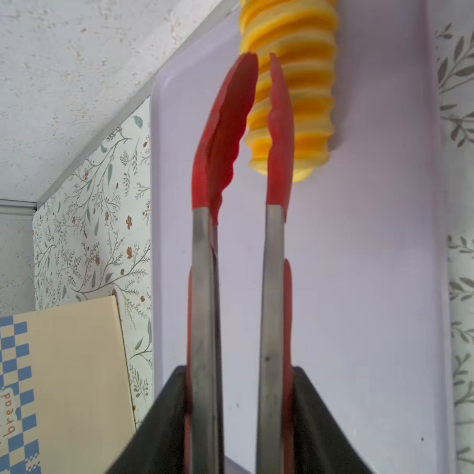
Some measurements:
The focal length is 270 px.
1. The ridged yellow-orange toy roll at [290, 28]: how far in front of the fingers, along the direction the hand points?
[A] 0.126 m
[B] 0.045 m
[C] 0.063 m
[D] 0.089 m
A
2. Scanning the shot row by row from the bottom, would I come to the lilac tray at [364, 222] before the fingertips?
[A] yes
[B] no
B
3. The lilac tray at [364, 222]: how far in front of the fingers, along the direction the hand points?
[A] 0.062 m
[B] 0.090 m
B
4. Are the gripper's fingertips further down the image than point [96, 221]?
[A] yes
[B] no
A
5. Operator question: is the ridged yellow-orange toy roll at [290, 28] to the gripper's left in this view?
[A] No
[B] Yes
A
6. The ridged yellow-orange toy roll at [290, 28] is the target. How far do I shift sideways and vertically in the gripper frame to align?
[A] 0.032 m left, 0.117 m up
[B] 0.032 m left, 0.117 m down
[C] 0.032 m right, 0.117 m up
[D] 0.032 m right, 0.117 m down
C
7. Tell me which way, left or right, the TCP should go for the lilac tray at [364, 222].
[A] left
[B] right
B
